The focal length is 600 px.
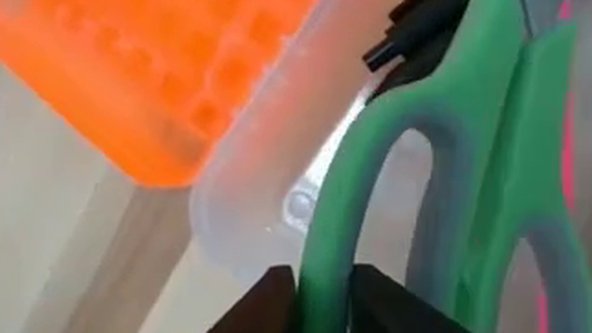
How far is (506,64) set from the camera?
119 mm

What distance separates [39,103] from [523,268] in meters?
0.180

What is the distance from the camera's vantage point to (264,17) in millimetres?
191

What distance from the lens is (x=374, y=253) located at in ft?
0.562

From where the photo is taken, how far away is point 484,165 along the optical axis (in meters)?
0.116

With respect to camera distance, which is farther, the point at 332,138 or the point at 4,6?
the point at 4,6

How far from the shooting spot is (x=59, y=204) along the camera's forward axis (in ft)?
0.717

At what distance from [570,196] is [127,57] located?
147mm

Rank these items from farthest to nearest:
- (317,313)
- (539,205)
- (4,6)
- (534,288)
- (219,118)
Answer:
(4,6) → (219,118) → (534,288) → (539,205) → (317,313)

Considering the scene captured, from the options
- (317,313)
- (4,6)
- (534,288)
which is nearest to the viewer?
(317,313)

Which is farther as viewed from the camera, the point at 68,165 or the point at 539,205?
the point at 68,165

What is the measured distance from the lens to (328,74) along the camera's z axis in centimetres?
16.9

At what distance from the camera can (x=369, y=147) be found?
10.2 centimetres

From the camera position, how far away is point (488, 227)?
0.119 meters

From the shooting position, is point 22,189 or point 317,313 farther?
point 22,189

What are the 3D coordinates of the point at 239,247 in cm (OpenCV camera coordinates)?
(-1.6, 2.2, 16.0)

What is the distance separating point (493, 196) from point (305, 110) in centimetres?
6.7

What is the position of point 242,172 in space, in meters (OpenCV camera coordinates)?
(-0.015, 0.002, 0.164)

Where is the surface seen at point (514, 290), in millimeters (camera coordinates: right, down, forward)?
(58, 33, 159)

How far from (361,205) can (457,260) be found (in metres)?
0.024

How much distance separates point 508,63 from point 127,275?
146 millimetres

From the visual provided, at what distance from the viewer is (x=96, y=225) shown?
0.696ft

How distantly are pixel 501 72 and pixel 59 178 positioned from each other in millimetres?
166
